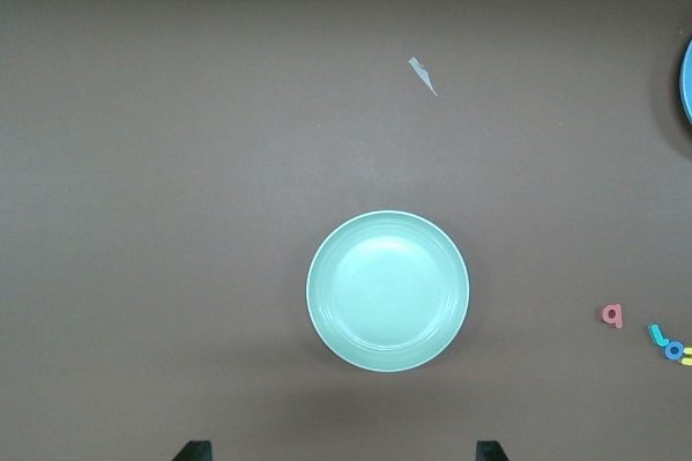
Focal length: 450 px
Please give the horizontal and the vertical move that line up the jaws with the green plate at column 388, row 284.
Right 29 millimetres / up 23 millimetres

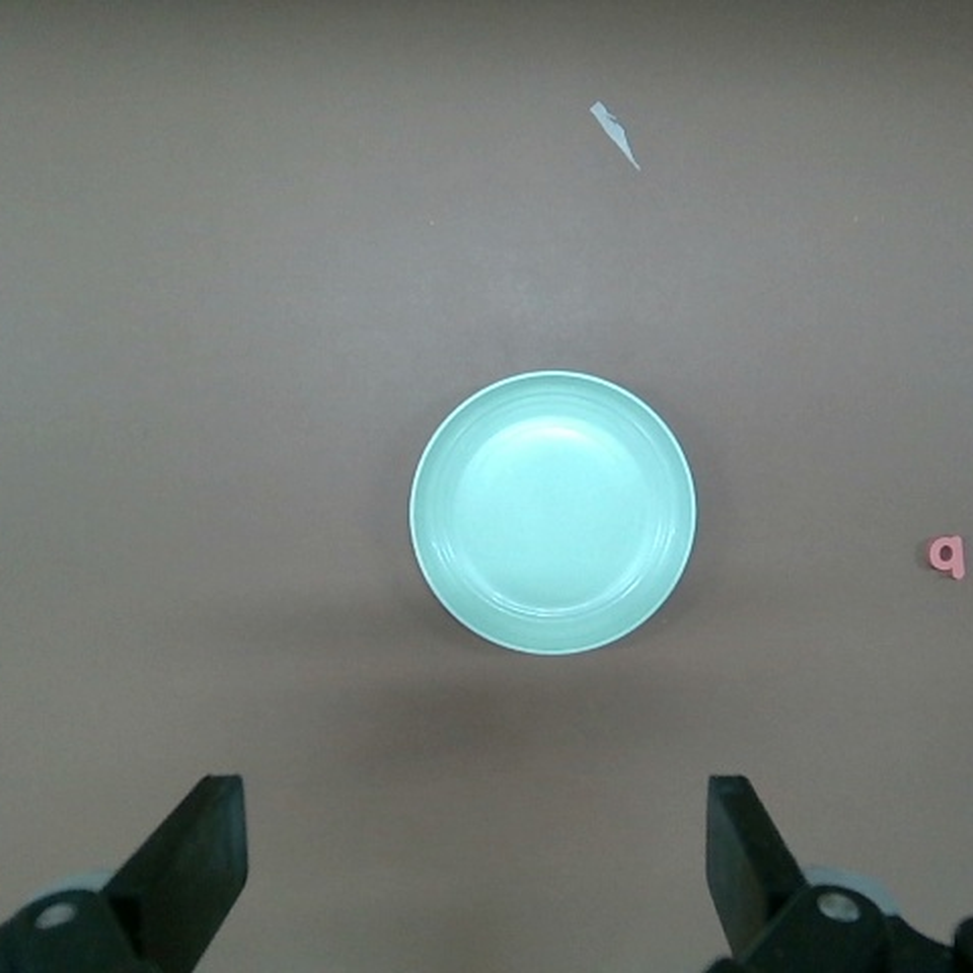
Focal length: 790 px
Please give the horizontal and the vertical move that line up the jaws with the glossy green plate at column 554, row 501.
Right 29 millimetres / up 23 millimetres

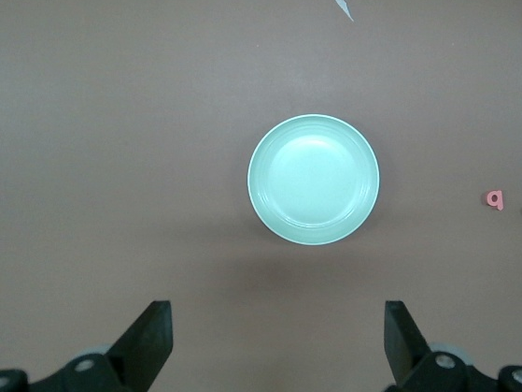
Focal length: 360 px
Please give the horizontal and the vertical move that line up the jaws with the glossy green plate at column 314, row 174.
Right 29 millimetres / up 23 millimetres

